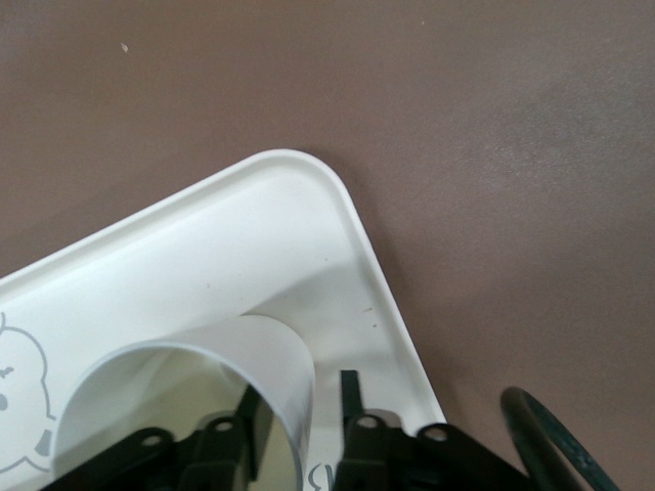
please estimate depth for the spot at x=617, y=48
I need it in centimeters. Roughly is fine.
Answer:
17
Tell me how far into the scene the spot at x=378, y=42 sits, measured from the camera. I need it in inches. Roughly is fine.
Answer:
7
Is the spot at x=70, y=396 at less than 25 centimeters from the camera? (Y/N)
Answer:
Y
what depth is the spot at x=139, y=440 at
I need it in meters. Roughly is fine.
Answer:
0.11
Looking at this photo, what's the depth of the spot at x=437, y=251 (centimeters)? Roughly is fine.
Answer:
18
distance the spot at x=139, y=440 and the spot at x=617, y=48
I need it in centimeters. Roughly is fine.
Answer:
23
